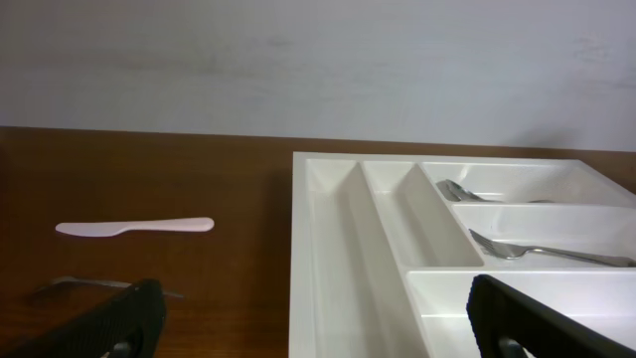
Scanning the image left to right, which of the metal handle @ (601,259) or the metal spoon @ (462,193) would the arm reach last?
the metal handle
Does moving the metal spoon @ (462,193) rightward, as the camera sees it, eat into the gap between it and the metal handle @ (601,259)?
yes
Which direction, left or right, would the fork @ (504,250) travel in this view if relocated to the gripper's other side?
left
